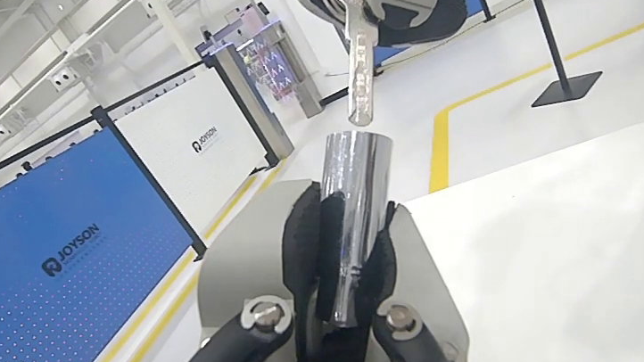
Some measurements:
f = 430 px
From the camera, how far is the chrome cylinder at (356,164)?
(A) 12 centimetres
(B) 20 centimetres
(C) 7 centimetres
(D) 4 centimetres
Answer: (A)
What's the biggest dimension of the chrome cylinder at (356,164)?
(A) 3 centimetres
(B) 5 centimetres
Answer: (B)
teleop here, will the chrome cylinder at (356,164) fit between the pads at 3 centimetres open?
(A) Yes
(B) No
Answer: (A)
